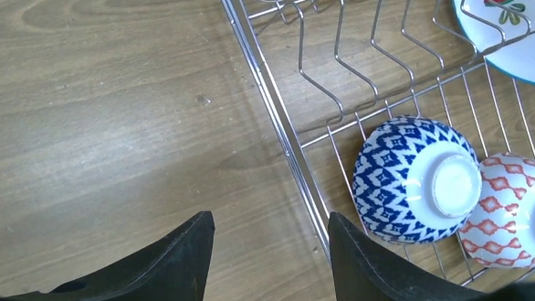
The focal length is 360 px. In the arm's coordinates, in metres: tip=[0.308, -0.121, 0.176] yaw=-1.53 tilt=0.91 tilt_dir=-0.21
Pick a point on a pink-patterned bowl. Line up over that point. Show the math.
Pink-patterned bowl: pixel (521, 223)
Where the gripper would land: (220, 198)
Offset right in the image ~ 0.246 m
Offset up in the image ~ -0.023 m
Image right, in the arm's axes = (cos(yaw), sin(yaw)) = (cos(-1.53), sin(-1.53)) = (0.041, -0.999)
Image up, in the arm's axes = (-sin(yaw), cos(yaw)) = (0.999, 0.041)
Move = offset right * image right + offset up * image up = 0.246 * (0.041, -0.999) + (-0.023) * (0.999, 0.041) = (-0.013, -0.247) m
Goal = tip + move = (0.308, -0.121) + (-0.013, -0.247) = (0.295, -0.368) m
Distance to move = sqrt((-0.013)**2 + (-0.247)**2) = 0.247 m
Lined up before the move (within 0.02 m)? 0.247 >= 0.02, so no
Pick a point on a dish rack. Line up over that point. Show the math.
Dish rack: pixel (349, 56)
Where the gripper would land: (220, 198)
Offset right in the image ~ 0.117 m
Offset up in the image ~ 0.128 m
Image right, in the arm's axes = (cos(yaw), sin(yaw)) = (cos(-1.53), sin(-1.53)) = (0.041, -0.999)
Image up, in the arm's axes = (-sin(yaw), cos(yaw)) = (0.999, 0.041)
Move = offset right * image right + offset up * image up = 0.117 * (0.041, -0.999) + 0.128 * (0.999, 0.041) = (0.133, -0.112) m
Goal = tip + move = (0.308, -0.121) + (0.133, -0.112) = (0.441, -0.233) m
Distance to move = sqrt(0.133**2 + (-0.112)**2) = 0.174 m
Lined up before the move (within 0.02 m)? 0.174 >= 0.02, so no
